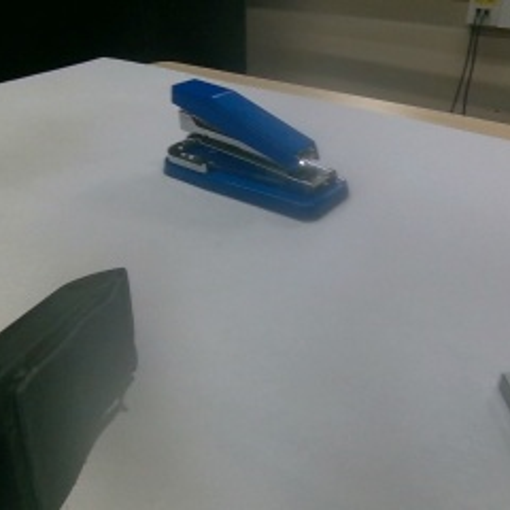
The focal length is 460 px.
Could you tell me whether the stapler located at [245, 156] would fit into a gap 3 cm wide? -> no
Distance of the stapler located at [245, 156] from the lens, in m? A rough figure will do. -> approximately 0.30 m
